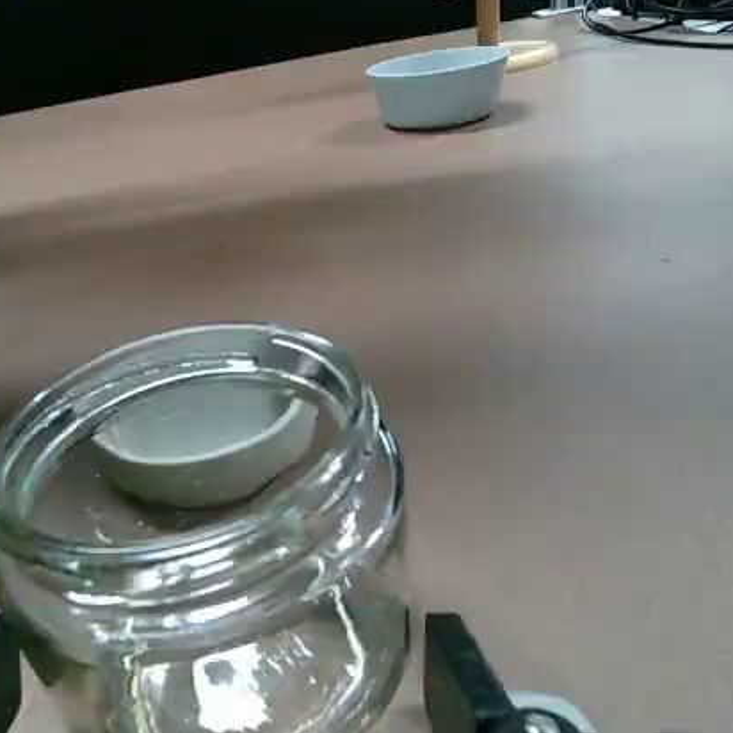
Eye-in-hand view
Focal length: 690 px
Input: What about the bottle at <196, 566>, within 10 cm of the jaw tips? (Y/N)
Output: Y
